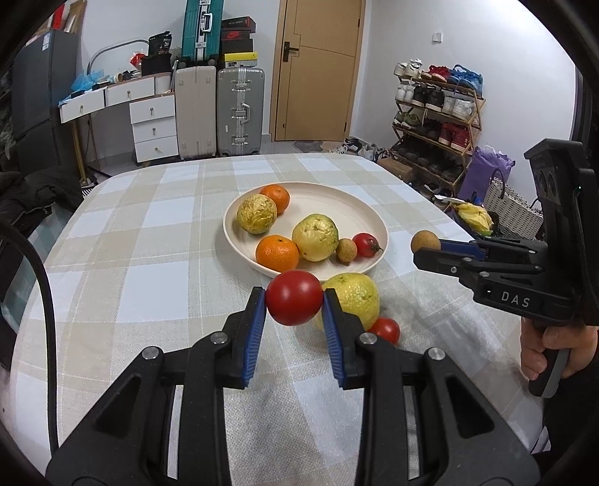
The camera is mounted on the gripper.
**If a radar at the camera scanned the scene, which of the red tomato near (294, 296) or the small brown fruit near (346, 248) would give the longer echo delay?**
The small brown fruit.

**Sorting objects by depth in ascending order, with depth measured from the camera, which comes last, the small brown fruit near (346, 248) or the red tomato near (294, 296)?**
The small brown fruit.

